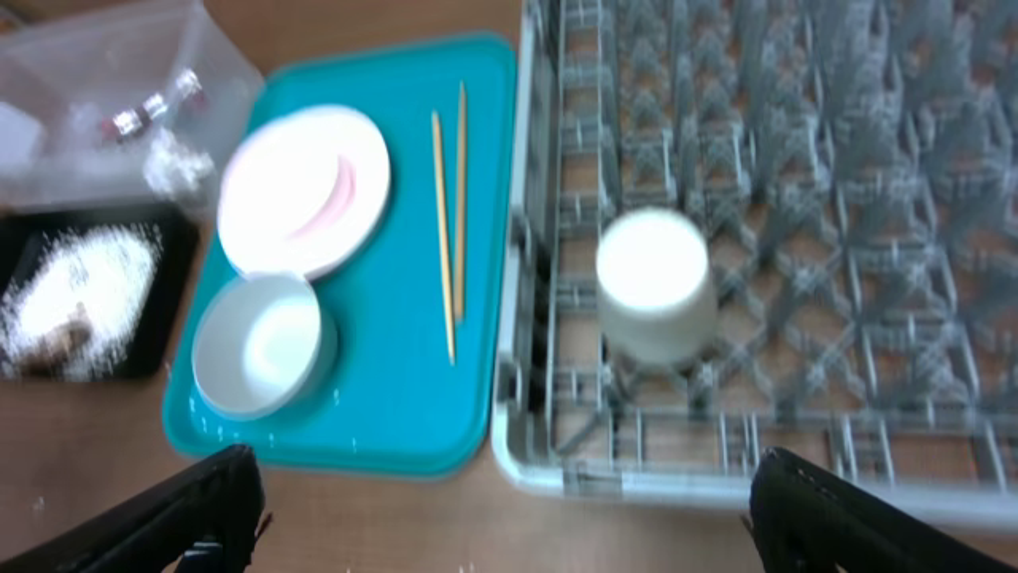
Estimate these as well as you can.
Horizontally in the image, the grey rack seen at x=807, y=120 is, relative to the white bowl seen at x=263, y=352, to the right.
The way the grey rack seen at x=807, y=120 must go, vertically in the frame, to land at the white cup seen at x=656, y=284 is down.
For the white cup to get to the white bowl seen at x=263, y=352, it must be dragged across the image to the left.
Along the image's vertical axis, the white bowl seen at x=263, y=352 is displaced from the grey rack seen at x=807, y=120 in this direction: down.
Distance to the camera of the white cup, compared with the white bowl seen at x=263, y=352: closer.
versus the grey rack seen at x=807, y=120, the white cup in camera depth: closer
